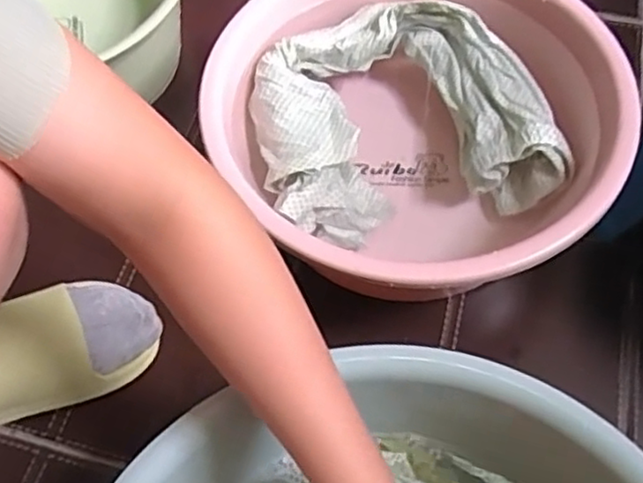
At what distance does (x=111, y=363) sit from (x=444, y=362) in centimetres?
28.6

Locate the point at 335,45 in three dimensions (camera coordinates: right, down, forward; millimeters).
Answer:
(13, -180, 613)

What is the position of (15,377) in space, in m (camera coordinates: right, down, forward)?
(-0.248, 0.110, 0.545)

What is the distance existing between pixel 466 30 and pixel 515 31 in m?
0.062

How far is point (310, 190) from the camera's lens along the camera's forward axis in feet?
1.742

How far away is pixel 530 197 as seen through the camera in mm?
557

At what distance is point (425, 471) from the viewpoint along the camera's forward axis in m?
0.487

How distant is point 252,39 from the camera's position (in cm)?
63.3

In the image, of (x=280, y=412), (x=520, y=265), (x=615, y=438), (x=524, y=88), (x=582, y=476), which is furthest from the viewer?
(x=524, y=88)

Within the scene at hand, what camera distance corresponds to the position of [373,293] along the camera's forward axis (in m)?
0.602

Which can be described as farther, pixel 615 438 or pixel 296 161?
pixel 296 161

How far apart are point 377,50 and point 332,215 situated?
17.6cm

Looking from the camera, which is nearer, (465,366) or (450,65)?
(465,366)

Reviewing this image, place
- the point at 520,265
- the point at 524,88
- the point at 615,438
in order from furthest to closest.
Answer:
the point at 524,88, the point at 520,265, the point at 615,438

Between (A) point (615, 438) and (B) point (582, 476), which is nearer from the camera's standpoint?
(A) point (615, 438)

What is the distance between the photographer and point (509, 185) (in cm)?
56.8

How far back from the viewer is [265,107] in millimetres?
576

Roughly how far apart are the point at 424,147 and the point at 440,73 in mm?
69

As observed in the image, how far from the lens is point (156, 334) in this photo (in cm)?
58.1

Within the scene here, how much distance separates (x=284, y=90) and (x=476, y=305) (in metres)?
0.308

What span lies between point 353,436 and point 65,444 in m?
0.309

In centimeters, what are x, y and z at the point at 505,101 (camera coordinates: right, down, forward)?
(15.9, -12.1, 57.5)

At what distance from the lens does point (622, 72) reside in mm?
546
